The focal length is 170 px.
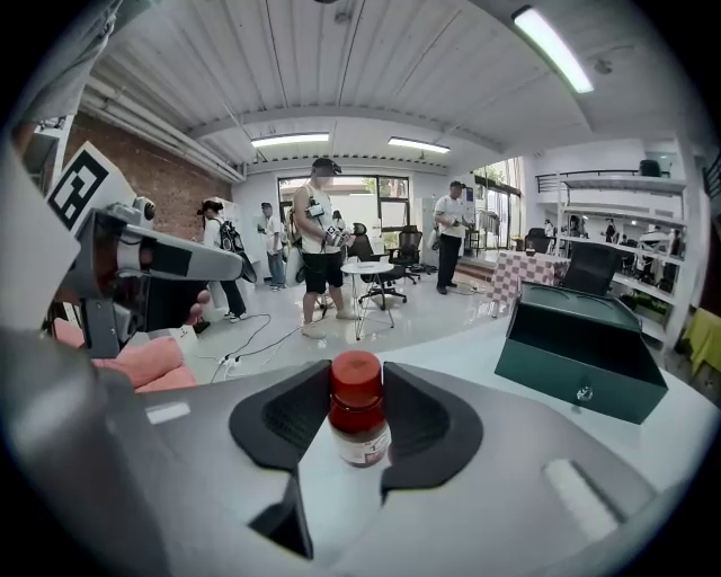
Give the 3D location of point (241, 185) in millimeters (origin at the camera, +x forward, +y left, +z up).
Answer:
(3528, 2994, 2497)

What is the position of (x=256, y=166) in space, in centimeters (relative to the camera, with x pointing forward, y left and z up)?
(335.7, 251.7, 287.3)

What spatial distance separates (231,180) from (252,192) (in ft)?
2.02

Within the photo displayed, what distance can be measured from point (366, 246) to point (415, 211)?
2863mm

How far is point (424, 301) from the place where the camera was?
2415mm

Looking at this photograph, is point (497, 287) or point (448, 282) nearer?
point (497, 287)

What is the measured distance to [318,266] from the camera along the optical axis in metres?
1.58

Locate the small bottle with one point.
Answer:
(358, 427)

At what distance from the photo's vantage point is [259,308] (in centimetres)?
252.6

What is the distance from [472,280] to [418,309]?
1.94 m

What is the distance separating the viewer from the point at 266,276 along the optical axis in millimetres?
4123

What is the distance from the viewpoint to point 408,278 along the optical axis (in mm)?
3607

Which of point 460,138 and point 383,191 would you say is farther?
point 383,191

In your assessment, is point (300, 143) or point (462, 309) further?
point (300, 143)

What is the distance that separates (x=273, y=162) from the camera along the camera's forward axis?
134.97 inches

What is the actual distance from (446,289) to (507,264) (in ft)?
4.61

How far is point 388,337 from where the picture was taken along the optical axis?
1652 millimetres

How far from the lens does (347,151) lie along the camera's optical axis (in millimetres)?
3431
